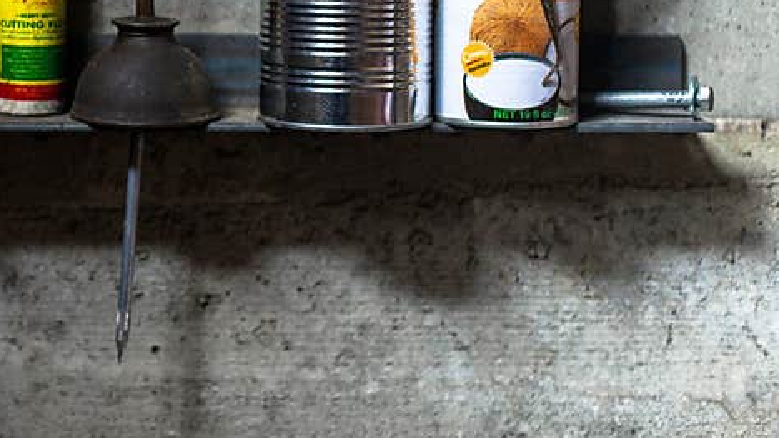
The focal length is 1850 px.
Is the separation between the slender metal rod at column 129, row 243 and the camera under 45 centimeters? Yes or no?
No.
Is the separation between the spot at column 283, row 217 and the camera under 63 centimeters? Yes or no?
No.
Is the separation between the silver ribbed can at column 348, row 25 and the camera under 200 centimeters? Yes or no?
Yes.
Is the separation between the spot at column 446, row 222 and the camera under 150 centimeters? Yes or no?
Yes.
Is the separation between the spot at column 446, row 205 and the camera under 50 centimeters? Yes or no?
No.
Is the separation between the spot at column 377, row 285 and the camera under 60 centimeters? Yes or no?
No.
